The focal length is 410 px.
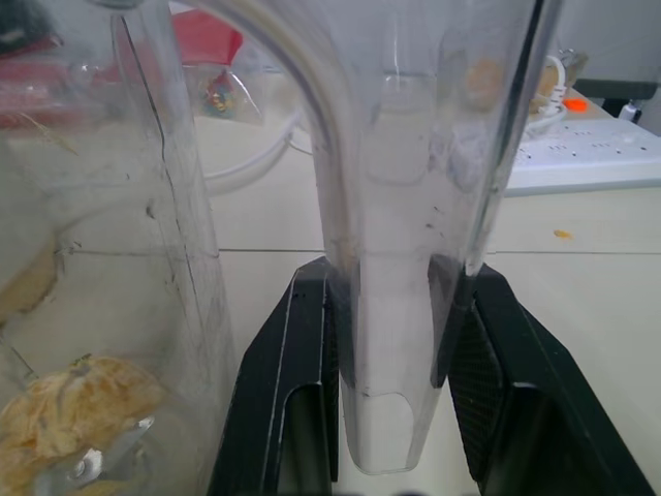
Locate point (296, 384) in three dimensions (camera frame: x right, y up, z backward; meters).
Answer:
(-0.004, -0.020, -0.059)

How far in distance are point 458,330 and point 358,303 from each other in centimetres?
1.8

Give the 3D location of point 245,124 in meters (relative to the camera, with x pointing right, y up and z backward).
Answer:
(-0.084, 0.128, -0.427)

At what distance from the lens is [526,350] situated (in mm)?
61

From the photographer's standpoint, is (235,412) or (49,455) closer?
(235,412)

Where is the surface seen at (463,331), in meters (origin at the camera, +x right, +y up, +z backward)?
(0.024, -0.015, -0.070)

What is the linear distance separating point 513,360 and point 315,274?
36 mm

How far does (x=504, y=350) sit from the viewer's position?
0.061 metres

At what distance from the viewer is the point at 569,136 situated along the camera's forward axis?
38.8 centimetres

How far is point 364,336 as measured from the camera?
70 mm

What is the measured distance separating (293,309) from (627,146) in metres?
0.430

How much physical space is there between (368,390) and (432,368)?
0.013 metres

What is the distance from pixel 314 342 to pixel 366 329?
1.0 cm

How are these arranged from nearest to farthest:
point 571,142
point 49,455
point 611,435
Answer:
point 611,435 → point 49,455 → point 571,142

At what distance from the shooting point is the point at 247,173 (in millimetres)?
342

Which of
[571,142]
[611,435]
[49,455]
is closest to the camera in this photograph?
[611,435]

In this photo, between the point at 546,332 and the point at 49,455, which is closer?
the point at 546,332

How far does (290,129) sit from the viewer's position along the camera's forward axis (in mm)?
406

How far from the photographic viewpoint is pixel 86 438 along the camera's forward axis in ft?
0.394

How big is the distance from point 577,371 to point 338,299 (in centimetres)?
3.8

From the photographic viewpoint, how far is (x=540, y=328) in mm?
65

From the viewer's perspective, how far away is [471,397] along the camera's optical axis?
0.068m
